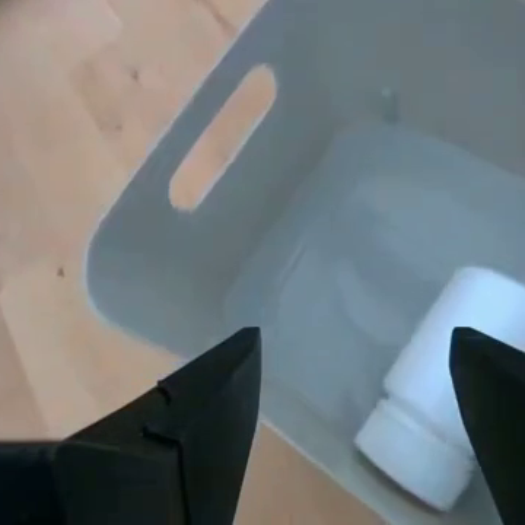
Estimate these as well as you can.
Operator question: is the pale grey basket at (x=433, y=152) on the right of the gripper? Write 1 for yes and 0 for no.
1
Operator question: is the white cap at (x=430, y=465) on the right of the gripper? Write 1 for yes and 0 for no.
1
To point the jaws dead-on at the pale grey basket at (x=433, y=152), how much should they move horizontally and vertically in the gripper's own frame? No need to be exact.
right 4 centimetres / up 3 centimetres
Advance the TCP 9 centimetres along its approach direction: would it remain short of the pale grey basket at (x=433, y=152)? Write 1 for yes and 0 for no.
1
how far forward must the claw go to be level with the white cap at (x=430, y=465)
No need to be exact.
approximately 3 centimetres
